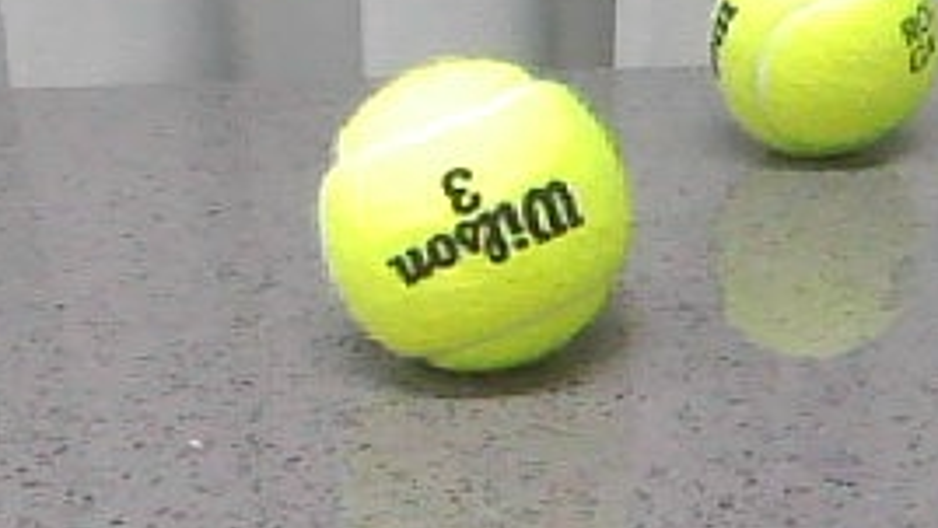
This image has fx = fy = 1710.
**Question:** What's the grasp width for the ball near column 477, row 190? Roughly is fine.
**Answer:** 7 cm

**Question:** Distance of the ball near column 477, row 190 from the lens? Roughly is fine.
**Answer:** 36 cm

